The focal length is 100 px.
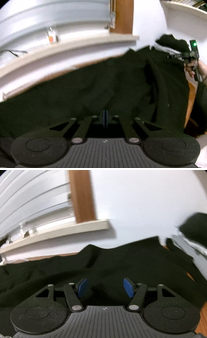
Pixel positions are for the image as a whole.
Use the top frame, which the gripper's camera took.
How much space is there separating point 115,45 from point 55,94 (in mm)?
376

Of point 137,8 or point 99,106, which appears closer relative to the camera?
point 99,106

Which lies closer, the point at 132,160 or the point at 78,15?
the point at 132,160

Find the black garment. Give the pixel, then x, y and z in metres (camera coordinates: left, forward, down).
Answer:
[116,82], at (-0.030, 0.286, -0.018)

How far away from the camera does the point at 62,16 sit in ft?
0.949

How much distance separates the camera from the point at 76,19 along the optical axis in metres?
0.332

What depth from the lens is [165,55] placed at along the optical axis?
55.7 cm

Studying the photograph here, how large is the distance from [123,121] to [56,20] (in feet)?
1.405

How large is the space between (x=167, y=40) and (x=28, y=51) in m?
0.853

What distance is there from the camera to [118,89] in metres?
0.267

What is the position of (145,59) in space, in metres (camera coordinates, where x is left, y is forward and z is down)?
(-0.199, 0.451, -0.153)

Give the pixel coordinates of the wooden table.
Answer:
(190,103)

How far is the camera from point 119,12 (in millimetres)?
378

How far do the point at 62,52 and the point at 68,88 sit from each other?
170 mm

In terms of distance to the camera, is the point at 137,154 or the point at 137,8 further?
the point at 137,8

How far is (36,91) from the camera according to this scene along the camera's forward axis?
229mm

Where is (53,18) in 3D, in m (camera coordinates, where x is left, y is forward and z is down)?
(0.214, 0.275, -0.285)

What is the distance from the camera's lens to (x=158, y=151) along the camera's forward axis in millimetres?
43

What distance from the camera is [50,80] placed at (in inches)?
10.59
